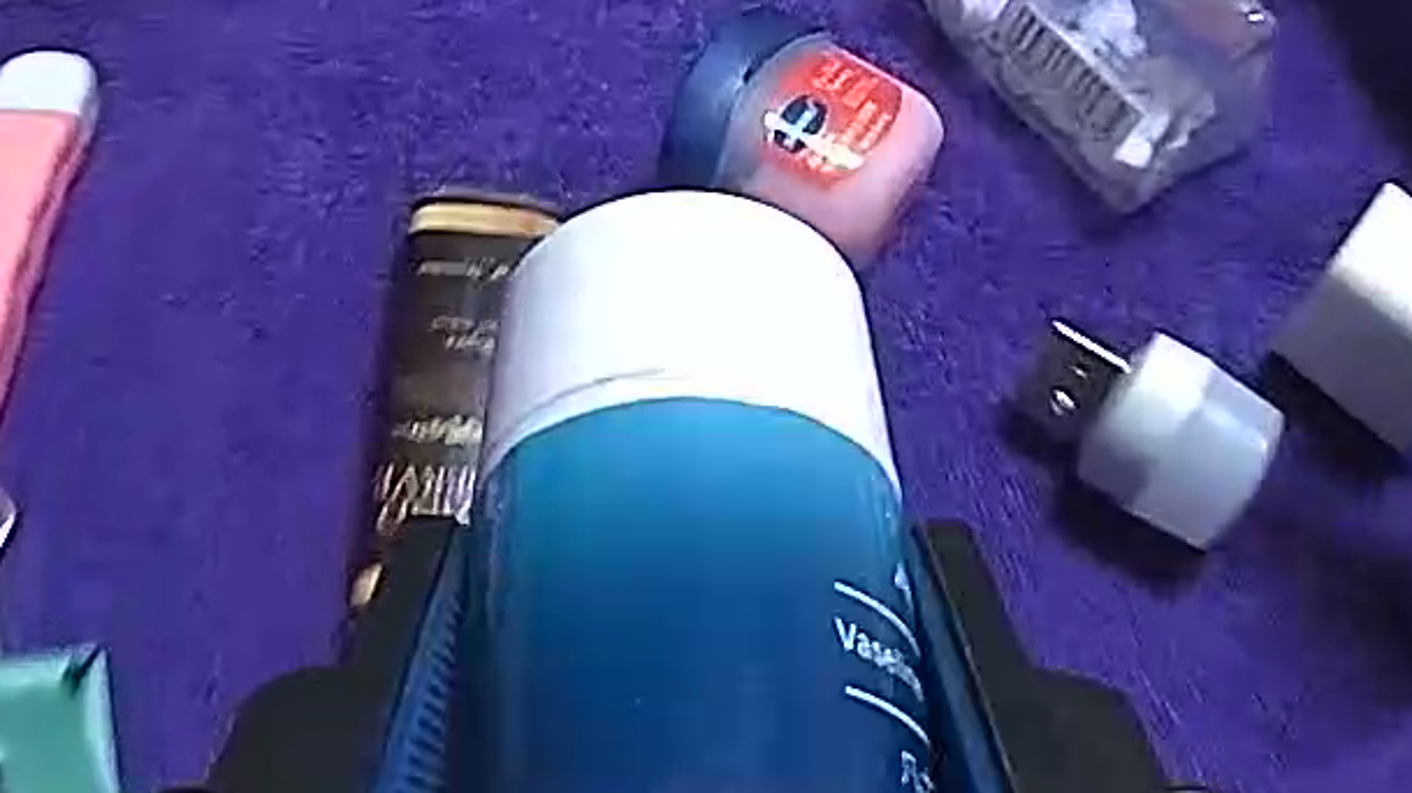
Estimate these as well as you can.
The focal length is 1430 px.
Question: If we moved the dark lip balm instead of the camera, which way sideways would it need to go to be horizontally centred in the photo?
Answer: Right.

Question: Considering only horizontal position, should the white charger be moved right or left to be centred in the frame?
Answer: Left.

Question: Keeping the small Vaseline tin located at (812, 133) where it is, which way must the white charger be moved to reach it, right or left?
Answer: Left.

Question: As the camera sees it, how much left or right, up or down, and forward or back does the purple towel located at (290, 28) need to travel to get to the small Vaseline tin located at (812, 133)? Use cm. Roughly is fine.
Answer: 8 cm right, 2 cm down and 3 cm back.

